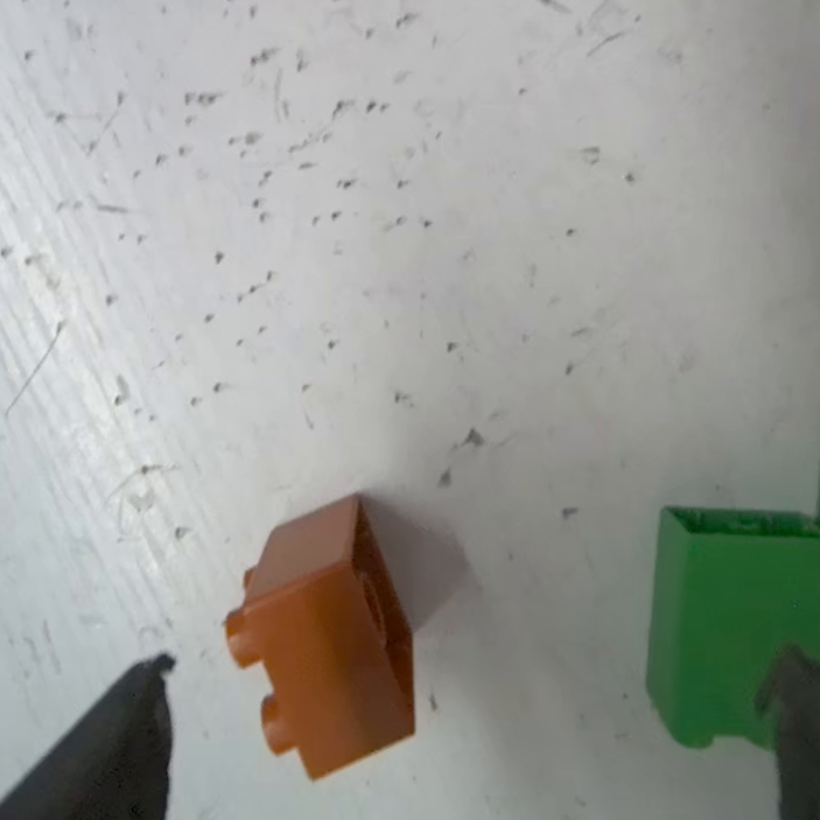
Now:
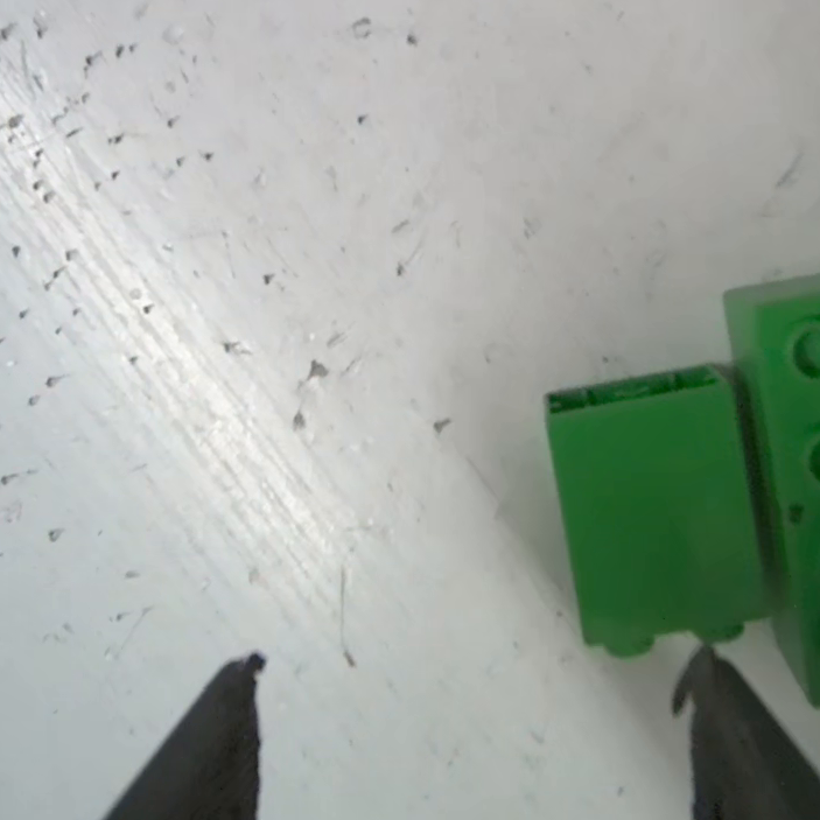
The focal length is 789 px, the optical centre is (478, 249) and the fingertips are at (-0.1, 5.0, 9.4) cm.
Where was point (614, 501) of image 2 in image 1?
[720, 615]
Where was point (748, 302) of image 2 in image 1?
out of view
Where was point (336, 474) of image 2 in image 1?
[466, 533]
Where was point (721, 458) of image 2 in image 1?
[815, 601]
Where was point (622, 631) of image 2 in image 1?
[694, 725]
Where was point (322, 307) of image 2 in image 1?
[493, 384]
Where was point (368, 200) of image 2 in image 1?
[557, 302]
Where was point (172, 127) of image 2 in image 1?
[400, 188]
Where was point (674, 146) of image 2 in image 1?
[814, 328]
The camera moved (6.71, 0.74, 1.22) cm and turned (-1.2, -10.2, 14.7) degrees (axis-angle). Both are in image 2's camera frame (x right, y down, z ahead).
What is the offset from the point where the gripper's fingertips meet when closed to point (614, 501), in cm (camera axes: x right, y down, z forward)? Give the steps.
In image 1: (720, 615)
Lens distortion: small
Corrected for the turn = (720, 615) rotated by (1.2, 10.2, -14.7) degrees = (973, 528)
Disparity in x = 973 - 614 = 359 px
Pixels from centre = 973 - 478 = 495 px
Depth = (focal length * move right - pixels from centre * move ahead) / disparity = (789 * 6.71 - 495 * 1.22) / 359 = (5294.19 - 603.9) / 359 = 4690.29 / 359 = 13.1 cm
Right of the camera ~ 2.2 cm
Down from the camera ~ 3.9 cm
From the fingertips = (right, down, depth) - fingertips = (2.2, 3.9, 13.1) - (-0.1, 5.0, 9.4) = (2.3, -1.1, 3.7) cm
Would the fingertips close on that exact spot? no
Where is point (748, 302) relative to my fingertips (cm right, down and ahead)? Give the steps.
In image 1: out of view, so can't triangulate
Estimated depth ~ 12.9 cm
Right of the camera = (x - centre x) * depth / focal length = (748 - 478) * 12.9 / 789 = 4.4 cm
Down from the camera = (y - centre y) * depth / focal length = (302 - 249) * 12.9 / 789 = 0.9 cm
From the fingertips = (right, down, depth) - fingertips = (4.4, 0.9, 12.9) - (-0.1, 5.0, 9.4) = (4.5, -4.1, 3.5) cm
Would the fingertips close on that exact spot? no
